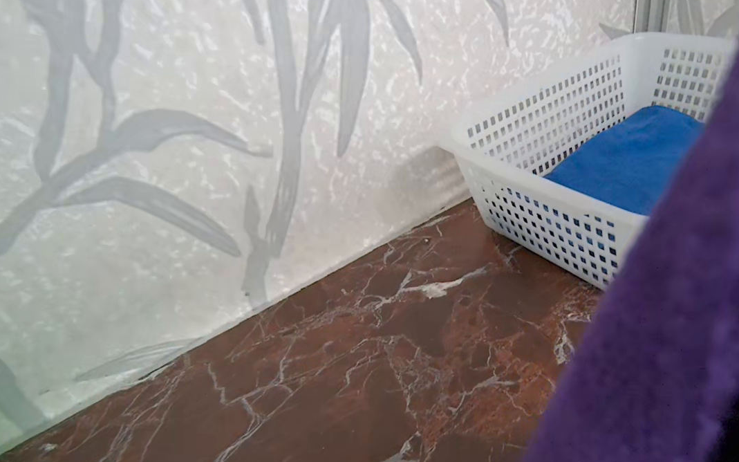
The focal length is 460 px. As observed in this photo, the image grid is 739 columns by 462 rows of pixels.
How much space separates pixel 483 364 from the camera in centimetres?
34.6

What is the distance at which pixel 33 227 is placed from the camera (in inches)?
16.28

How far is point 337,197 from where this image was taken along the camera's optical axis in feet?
1.71

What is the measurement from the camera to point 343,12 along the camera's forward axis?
1.523ft

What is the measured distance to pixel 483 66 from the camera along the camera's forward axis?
1.811 feet

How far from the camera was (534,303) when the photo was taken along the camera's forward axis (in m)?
0.38

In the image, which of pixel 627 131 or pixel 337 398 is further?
pixel 627 131

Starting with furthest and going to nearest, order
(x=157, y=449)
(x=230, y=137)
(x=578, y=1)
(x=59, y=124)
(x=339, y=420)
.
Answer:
1. (x=578, y=1)
2. (x=230, y=137)
3. (x=59, y=124)
4. (x=157, y=449)
5. (x=339, y=420)

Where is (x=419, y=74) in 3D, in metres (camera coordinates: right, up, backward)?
(0.060, 0.153, -0.518)

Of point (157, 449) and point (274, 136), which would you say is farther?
point (274, 136)

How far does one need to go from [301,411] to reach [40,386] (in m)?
0.24

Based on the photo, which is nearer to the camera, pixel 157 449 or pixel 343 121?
pixel 157 449

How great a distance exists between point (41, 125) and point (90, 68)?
2.03 inches

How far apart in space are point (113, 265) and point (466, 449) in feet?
1.09

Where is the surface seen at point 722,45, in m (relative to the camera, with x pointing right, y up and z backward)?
(0.390, 0.193, -0.474)

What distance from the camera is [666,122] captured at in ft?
1.67

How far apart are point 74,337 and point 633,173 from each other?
0.55 meters

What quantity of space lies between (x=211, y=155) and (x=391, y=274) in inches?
7.34

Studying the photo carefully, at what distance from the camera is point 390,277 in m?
0.47

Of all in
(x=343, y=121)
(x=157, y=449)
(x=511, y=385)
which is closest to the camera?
(x=511, y=385)

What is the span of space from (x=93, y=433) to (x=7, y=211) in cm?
16.8

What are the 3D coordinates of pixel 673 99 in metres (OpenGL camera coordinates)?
(0.372, 0.151, -0.529)

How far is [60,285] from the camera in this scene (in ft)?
1.42
